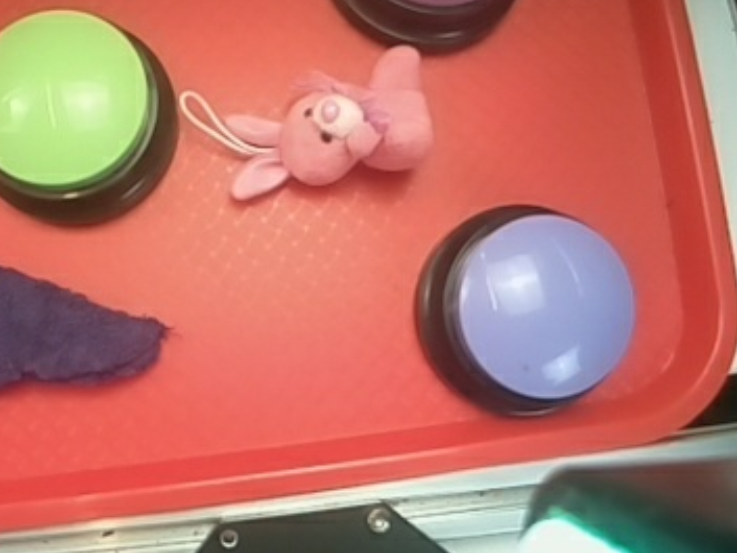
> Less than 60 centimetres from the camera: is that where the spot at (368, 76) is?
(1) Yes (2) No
1
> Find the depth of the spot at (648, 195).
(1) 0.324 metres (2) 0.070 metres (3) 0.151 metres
1
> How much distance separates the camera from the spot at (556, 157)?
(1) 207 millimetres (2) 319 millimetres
2
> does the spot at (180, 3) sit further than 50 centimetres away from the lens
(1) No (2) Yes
1
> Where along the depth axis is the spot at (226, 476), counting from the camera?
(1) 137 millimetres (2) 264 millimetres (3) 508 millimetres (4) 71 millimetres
2
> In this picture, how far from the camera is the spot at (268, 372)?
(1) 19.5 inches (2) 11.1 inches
2
